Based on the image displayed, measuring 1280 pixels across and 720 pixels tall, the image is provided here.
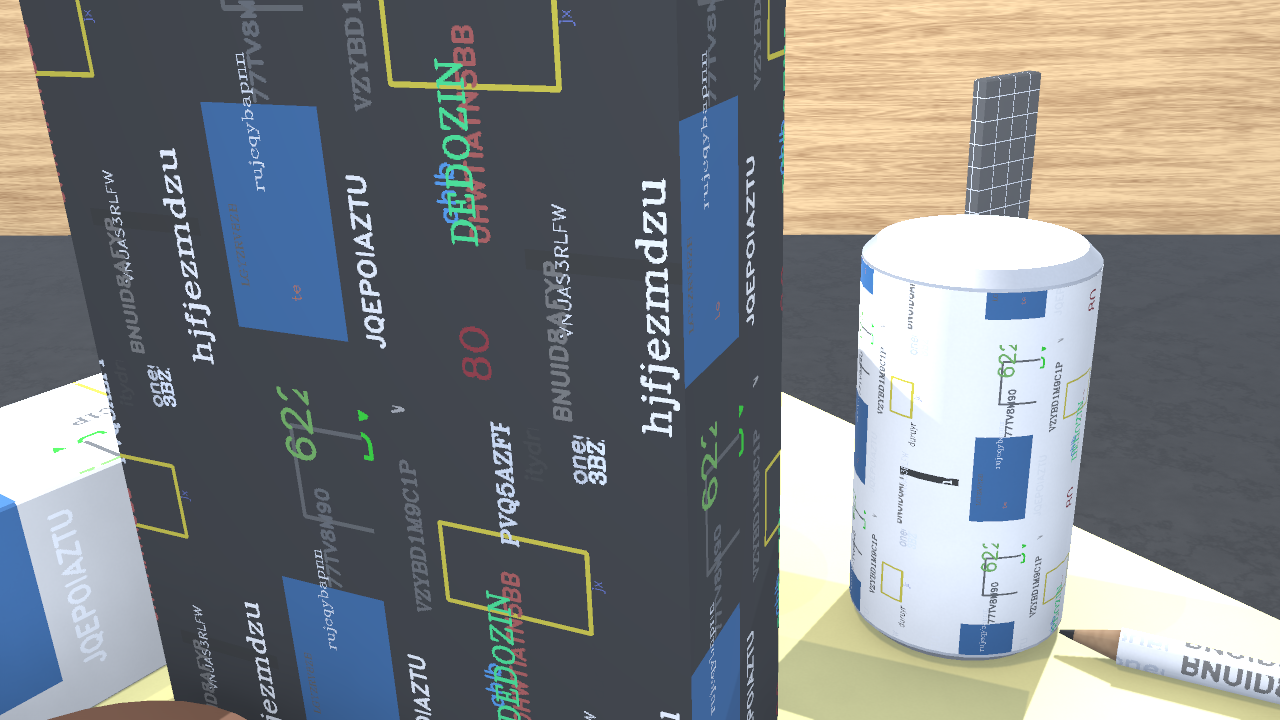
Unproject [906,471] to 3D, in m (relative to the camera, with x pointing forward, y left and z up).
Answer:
(0.325, -0.076, -0.032)

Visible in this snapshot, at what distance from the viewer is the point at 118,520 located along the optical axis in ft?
1.09

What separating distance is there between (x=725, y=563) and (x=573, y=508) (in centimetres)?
3.8

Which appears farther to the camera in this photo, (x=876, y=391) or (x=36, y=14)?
(x=876, y=391)

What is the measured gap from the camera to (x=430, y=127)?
0.22 meters

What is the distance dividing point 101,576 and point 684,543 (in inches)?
7.69

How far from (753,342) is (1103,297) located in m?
2.94

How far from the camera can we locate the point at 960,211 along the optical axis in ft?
11.54

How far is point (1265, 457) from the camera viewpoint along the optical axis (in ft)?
6.84

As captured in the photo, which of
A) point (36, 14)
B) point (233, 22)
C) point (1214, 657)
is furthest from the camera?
point (1214, 657)

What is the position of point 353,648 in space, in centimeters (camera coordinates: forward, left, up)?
(27.9, 7.0, -7.0)

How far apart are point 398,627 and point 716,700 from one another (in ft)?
0.25

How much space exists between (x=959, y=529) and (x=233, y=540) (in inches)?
7.68

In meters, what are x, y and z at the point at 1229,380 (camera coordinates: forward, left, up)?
(2.416, -1.245, -0.043)

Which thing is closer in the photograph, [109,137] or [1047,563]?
[109,137]

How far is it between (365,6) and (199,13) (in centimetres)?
4.1

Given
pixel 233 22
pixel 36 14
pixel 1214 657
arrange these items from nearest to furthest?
pixel 233 22 → pixel 36 14 → pixel 1214 657

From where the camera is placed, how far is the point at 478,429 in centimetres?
23.9

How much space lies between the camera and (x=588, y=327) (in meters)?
0.22

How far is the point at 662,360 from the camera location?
21.4cm

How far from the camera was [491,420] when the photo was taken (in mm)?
237

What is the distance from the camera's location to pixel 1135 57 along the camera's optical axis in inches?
129.62
